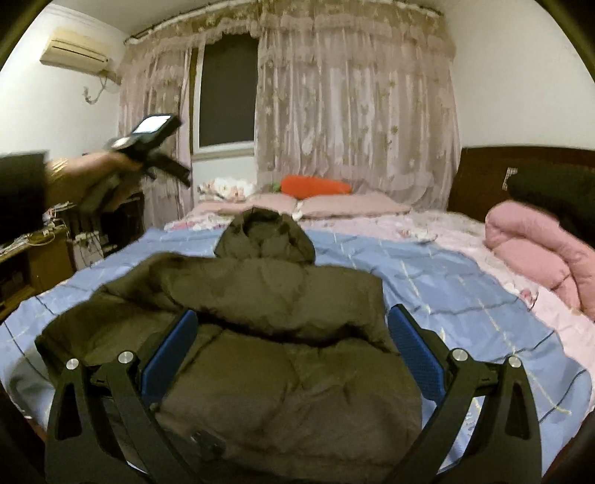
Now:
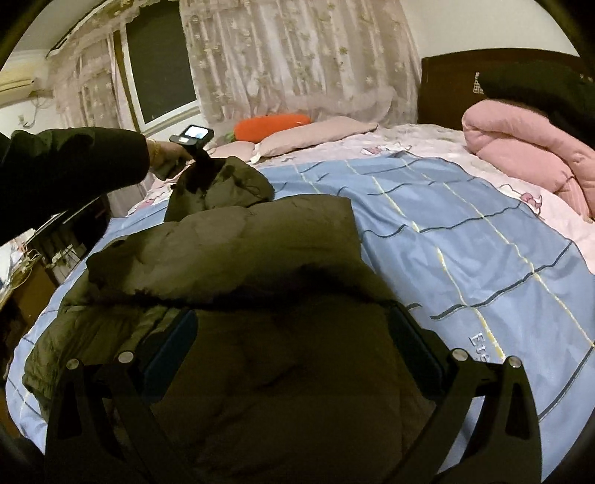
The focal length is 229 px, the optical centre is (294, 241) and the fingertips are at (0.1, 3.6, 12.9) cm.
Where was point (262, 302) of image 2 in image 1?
[309, 342]
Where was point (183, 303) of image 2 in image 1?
[244, 329]
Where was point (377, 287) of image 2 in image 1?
[395, 345]
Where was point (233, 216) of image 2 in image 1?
[292, 272]
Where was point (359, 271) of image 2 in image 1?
[384, 332]
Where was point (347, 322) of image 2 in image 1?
[372, 363]
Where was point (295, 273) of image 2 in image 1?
[339, 327]
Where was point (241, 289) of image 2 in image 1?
[299, 330]
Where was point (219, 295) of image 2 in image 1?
[280, 331]
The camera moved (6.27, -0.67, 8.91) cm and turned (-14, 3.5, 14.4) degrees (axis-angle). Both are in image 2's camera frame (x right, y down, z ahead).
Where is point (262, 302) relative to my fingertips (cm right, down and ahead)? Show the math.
Same point in image 1: (309, 342)
Lens distortion: too large to triangulate
Depth: about 23.6 cm
Right of the camera: about -3.4 cm
Down from the camera: about 6.4 cm
Offset = (right, down, depth) - fingertips = (-3.4, 6.4, 23.6) - (0.1, 3.6, 12.9) = (-3.5, 2.8, 10.7) cm
Between the fingers? no
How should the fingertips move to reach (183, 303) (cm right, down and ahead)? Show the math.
Same point in image 1: (244, 329)
Lens distortion: too large to triangulate
Depth: about 24.5 cm
Right of the camera: about -13.3 cm
Down from the camera: about 7.4 cm
Offset = (right, down, depth) - fingertips = (-13.3, 7.4, 24.5) - (0.1, 3.6, 12.9) = (-13.4, 3.8, 11.6) cm
Between the fingers? no
